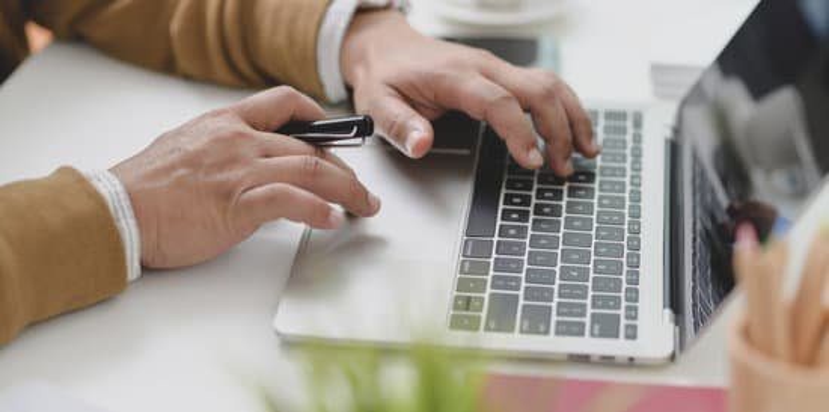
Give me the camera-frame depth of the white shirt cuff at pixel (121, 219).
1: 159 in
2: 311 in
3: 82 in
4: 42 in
4

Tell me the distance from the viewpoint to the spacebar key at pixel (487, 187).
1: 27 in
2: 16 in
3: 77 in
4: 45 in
4

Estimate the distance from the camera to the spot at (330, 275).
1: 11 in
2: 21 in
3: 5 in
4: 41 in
4

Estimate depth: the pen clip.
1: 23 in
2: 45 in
2

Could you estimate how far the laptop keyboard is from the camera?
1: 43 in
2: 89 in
1

